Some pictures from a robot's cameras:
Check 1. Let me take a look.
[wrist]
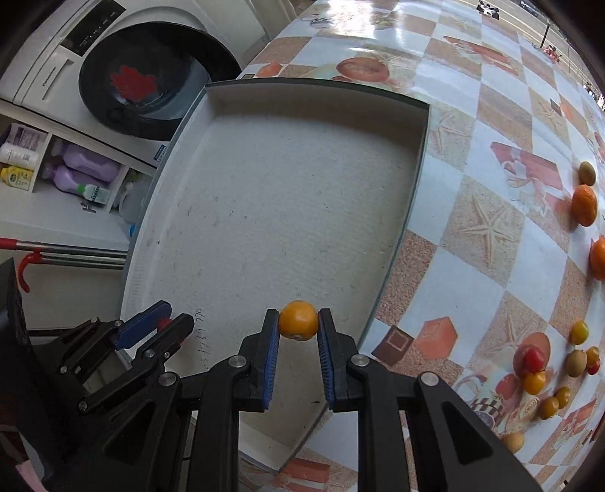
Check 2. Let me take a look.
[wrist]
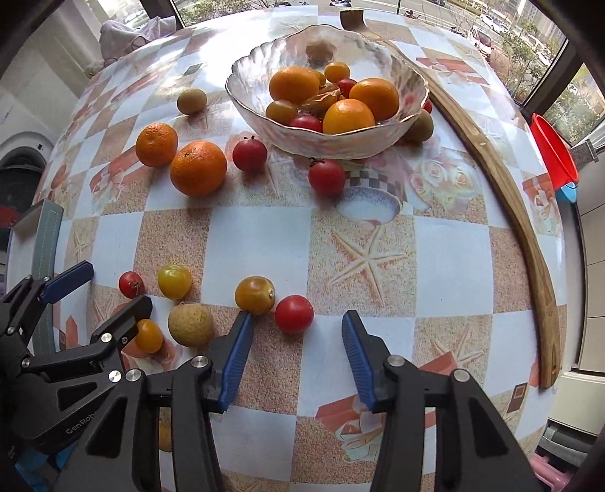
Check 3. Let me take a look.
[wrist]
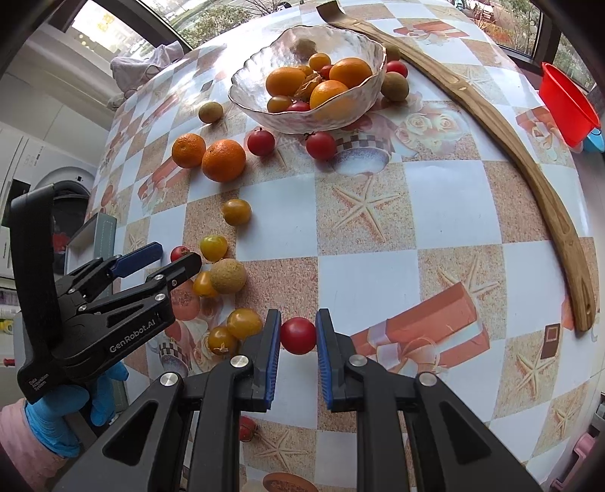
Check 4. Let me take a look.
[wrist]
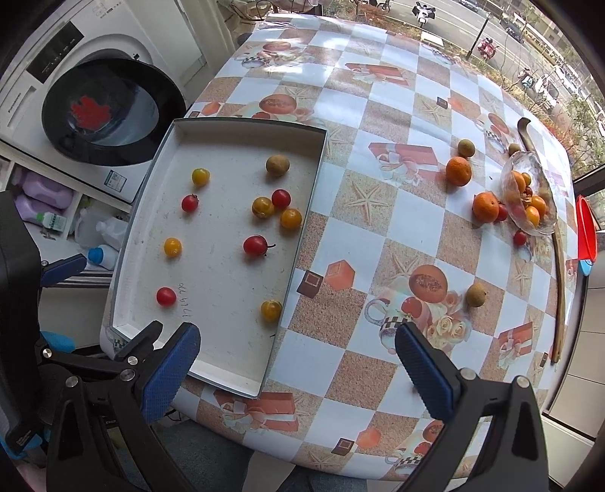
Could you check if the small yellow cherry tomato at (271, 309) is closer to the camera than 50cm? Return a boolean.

true

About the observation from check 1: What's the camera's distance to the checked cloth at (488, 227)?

12.5cm

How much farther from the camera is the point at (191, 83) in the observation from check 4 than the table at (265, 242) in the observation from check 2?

82.1cm

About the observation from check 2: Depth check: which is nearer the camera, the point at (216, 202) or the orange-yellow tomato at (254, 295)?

the orange-yellow tomato at (254, 295)

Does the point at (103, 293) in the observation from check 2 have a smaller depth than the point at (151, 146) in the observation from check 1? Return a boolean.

true

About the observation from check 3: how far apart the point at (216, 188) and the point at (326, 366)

18.2cm

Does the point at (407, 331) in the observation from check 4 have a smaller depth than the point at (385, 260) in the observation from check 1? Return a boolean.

true

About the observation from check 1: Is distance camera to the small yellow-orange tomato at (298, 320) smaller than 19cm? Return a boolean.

true

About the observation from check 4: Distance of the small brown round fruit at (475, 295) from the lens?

20.3cm

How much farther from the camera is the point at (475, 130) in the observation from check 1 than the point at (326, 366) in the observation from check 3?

5.3cm

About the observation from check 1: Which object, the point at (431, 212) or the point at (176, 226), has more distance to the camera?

the point at (176, 226)

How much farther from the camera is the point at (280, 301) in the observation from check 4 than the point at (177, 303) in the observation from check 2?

10.1cm

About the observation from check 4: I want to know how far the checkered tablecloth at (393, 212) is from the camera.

24.1cm

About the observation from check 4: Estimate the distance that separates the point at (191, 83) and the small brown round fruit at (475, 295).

153.0cm

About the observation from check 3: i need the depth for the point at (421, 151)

13.9cm

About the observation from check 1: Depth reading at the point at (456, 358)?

12.4cm

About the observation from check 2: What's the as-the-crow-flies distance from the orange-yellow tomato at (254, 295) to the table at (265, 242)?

3.5cm

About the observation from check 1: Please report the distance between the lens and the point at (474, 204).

12.9cm

